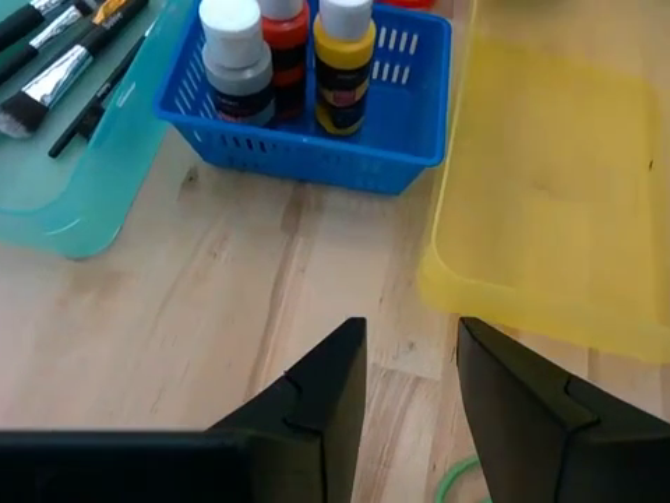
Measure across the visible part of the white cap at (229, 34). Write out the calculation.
True span ≈ 2.4 cm
Edge pixels: (205, 34), (261, 34)
Span in pixels = 261 − 205 = 56 px
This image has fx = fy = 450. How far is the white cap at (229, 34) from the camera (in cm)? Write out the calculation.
Depth = focal length × true span ÷ span in pixels = 450 × 2.4 ÷ 56 = 19.3 cm
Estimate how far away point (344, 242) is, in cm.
27.7
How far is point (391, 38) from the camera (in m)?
0.294
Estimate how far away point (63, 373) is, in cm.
22.7
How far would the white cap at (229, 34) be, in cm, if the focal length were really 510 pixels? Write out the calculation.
Depth = focal length × true span ÷ span in pixels = 510 × 2.4 ÷ 56 = 21.9 cm
